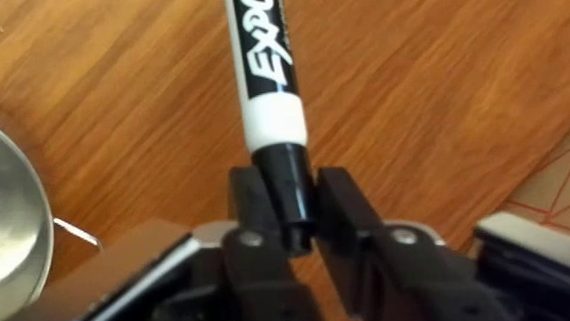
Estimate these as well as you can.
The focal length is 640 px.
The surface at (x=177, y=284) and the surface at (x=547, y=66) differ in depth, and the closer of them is the surface at (x=177, y=284).
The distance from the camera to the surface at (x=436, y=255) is one hundred twenty-eight millimetres.
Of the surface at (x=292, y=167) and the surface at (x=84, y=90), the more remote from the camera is the surface at (x=84, y=90).
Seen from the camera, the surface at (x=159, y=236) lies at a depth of one hundred twenty-four millimetres.
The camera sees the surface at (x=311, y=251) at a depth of one hundred twenty-eight millimetres.
